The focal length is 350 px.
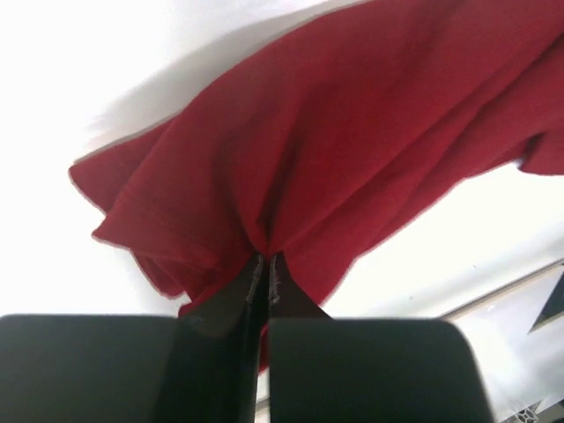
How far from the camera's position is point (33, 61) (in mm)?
118

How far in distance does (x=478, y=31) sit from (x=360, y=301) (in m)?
0.19

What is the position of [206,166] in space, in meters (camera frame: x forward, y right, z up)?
(0.143, -0.031, 0.020)

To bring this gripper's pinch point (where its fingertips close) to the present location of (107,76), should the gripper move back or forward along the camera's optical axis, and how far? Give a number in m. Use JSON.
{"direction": "back", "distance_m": 0.021}

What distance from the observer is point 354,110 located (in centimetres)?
15.6

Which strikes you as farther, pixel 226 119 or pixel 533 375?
pixel 533 375

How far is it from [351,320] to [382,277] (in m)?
0.24

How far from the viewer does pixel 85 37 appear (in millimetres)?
119

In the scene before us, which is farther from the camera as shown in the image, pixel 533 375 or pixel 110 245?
pixel 533 375

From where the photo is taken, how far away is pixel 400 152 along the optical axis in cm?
16.9

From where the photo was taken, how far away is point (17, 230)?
147mm

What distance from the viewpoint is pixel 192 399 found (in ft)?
0.13

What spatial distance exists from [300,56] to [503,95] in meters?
0.12

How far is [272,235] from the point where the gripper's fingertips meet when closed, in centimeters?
0.9

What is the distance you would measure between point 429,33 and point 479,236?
0.19 m

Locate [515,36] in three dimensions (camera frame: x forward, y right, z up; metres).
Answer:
(0.161, 0.110, 0.084)

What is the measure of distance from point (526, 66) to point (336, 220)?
0.415ft

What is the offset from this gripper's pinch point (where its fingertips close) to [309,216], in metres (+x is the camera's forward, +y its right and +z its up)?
(0.010, 0.019, 0.016)

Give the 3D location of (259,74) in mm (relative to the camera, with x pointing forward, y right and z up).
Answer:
(137, -9, 56)

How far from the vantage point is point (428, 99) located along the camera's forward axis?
0.522 ft

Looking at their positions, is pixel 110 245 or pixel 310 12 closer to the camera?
pixel 310 12

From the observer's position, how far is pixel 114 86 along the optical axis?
0.13 m

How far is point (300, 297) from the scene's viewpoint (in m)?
0.09

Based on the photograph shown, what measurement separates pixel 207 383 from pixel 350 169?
129mm

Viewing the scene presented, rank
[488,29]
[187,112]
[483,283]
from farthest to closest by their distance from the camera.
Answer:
[483,283]
[488,29]
[187,112]

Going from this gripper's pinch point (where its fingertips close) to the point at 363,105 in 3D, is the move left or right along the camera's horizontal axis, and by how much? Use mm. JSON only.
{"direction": "right", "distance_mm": 43}

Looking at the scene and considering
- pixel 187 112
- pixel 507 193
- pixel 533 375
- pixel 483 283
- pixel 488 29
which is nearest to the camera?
pixel 187 112
